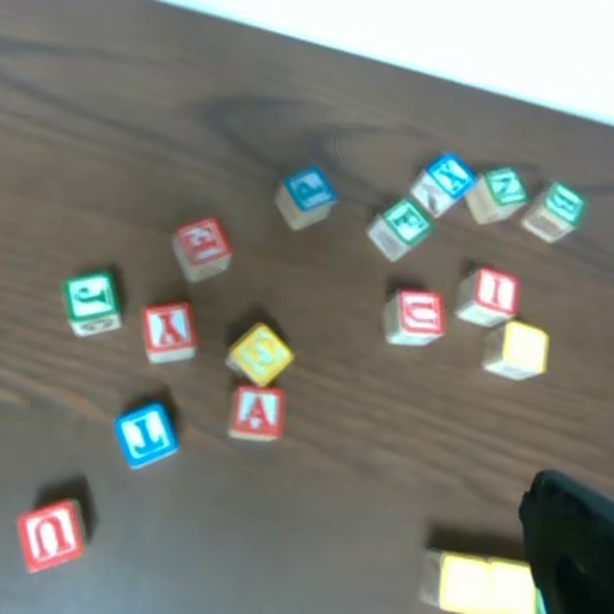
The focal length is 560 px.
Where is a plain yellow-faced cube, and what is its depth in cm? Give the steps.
Location: (515, 350)
Edges: (512, 377), (521, 323)
Apparent span = √((521 − 512)² + (377 − 323)²) = 55 px
Actual span ≈ 3.9 cm
Distance = focal length × actual span ÷ apparent span = 560 × 3.9 ÷ 55 = 39.7 cm
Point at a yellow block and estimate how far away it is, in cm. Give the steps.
Location: (261, 357)
Edges: (243, 336), (279, 373)
Apparent span = √((279 − 243)² + (373 − 336)²) = 52 px
Actual span ≈ 3.3 cm
Distance = focal length × actual span ÷ apparent span = 560 × 3.3 ÷ 52 = 35.5 cm
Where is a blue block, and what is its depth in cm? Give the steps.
Location: (144, 428)
Edges: (121, 445), (172, 424)
Apparent span = √((172 − 121)² + (445 − 424)²) = 55 px
Actual span ≈ 3.2 cm
Distance = focal length × actual span ÷ apparent span = 560 × 3.2 ÷ 55 = 32.6 cm
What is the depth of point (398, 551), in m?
0.364
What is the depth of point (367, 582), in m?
0.355
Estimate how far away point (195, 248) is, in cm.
37.5
